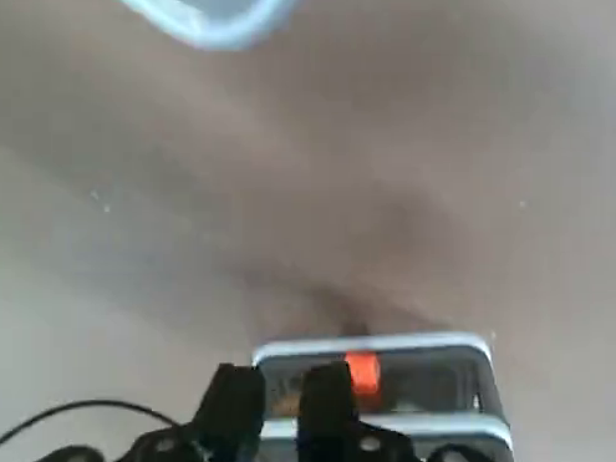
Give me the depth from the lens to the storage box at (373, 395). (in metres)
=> 0.233 m
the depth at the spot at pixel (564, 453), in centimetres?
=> 30.6 cm
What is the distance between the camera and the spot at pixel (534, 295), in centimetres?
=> 23.0 cm
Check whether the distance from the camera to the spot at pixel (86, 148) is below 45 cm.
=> yes
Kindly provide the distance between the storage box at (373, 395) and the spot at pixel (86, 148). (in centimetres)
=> 17.4 cm
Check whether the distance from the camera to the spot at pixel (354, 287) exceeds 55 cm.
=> no
